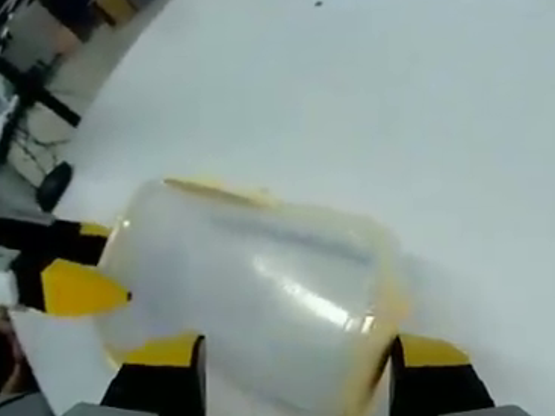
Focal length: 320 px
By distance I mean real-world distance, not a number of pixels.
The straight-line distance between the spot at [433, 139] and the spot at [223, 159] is 17.8cm.
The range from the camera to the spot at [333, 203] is 20.9cm.
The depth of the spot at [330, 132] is 23.6cm.
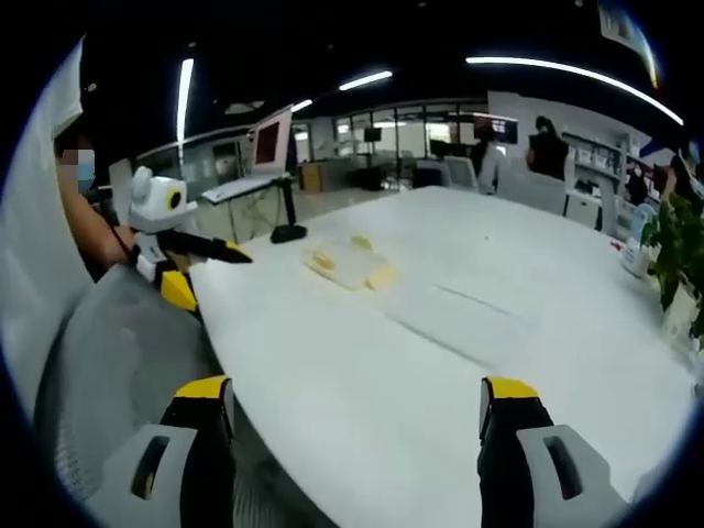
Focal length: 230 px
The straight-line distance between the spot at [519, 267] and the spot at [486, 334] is 22.5cm.
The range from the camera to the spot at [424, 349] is 25.3cm.
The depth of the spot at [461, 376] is 21.1cm.
